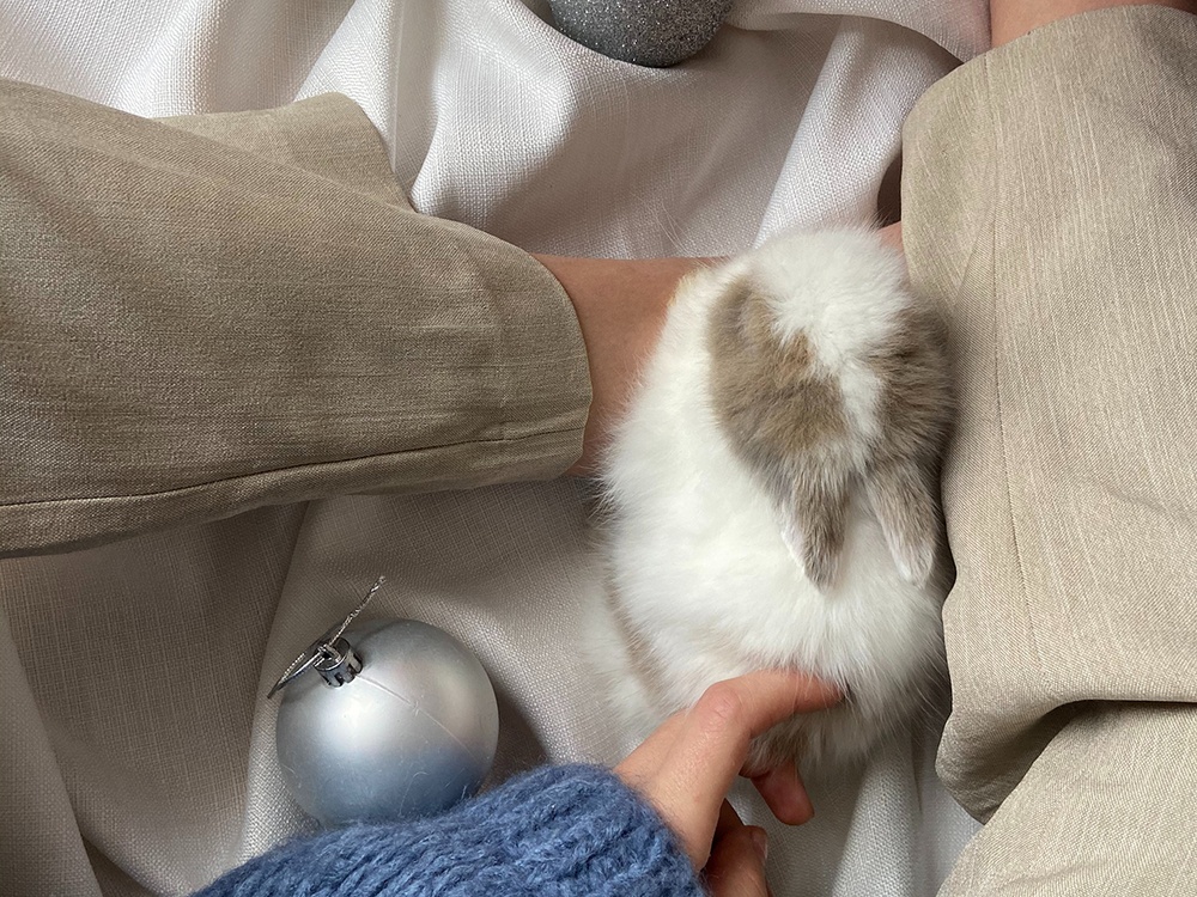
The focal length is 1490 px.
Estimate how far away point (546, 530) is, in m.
0.539
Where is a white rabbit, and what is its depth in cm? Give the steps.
Location: (781, 494)
Endpoints: (755, 763), (816, 232)
Apparent size = sqrt((816 - 755)^2 + (763 - 232)^2) = 534 px
Physical size: about 16.2 cm
Depth = focal length * physical size / apparent size = 1490 * 16.2 / 534 = 45.2 cm
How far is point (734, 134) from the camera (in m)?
0.586
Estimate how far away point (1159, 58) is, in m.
0.467
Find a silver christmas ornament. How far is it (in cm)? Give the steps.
Location: (386, 722)
Endpoints: (278, 751), (493, 691)
Apparent size = sqrt((493 - 278)^2 + (751 - 691)^2) = 223 px
Physical size: about 6.9 cm
Depth = focal length * physical size / apparent size = 1490 * 6.9 / 223 = 46.1 cm
